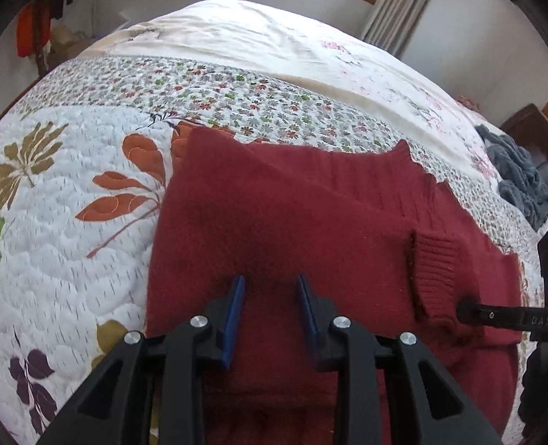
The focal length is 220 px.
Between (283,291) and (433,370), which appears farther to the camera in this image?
(283,291)

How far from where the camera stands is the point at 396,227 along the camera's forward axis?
17.0cm

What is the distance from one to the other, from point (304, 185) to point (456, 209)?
0.26 meters

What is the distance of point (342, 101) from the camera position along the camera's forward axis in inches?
12.05

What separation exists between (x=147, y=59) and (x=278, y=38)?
38.2cm

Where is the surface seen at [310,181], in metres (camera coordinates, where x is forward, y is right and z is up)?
(0.164, 0.027, 0.031)

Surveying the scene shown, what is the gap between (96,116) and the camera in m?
0.15

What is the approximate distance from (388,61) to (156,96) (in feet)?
3.13

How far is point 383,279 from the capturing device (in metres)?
0.14

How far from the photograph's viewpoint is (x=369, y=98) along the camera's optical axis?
1.085 feet

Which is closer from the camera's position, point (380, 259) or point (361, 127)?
point (380, 259)

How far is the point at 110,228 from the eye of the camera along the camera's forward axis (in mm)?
109

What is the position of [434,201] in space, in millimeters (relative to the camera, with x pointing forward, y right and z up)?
(227, 204, 28)

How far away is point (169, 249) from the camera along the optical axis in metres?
0.11

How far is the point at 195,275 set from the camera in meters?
0.11

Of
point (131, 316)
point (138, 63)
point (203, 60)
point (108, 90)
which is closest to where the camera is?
point (131, 316)

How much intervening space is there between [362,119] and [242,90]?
7.04 inches

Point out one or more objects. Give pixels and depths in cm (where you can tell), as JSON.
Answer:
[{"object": "dark red knitted sweater", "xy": [305, 221], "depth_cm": 14.2}, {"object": "bed quilt", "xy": [70, 214]}]
